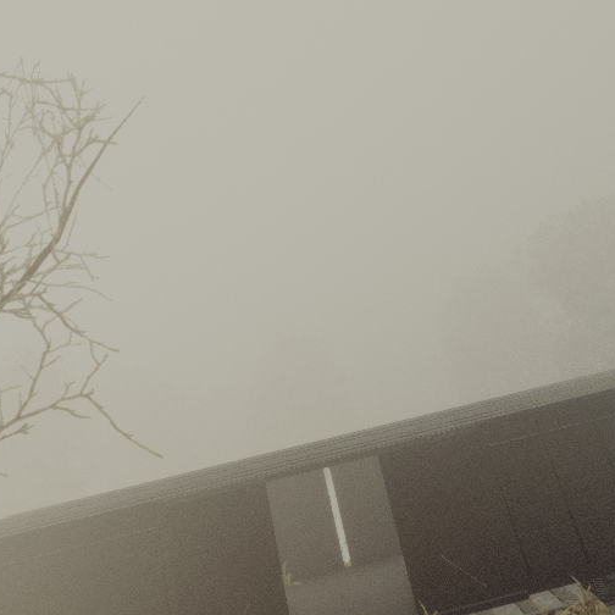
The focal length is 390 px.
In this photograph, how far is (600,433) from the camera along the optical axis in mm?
9272

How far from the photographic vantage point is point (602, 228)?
31.8m

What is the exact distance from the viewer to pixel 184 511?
30.9 ft

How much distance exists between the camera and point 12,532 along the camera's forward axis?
31.8 feet

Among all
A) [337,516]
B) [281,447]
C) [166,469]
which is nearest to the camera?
[337,516]

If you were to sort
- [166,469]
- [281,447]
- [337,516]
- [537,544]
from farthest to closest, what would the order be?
1. [281,447]
2. [166,469]
3. [337,516]
4. [537,544]

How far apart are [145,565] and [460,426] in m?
8.00

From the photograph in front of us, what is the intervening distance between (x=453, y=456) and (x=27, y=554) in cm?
1022

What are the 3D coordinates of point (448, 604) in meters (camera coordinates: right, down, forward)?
(3.08, 6.46, 8.69)

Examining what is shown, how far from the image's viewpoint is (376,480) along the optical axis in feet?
40.9

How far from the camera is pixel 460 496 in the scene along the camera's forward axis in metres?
9.16

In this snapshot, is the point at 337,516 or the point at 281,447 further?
the point at 281,447

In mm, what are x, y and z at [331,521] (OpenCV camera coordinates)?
(749, 6603, 12290)

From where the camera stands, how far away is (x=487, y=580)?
8.75 metres

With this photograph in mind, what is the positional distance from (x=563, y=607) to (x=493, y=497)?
3.28 metres

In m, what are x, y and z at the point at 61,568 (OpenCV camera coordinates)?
(-5.64, 5.99, 9.33)

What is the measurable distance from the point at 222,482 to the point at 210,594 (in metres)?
2.28

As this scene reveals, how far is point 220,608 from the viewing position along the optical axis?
8936mm

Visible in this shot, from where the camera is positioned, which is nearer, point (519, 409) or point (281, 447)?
point (519, 409)
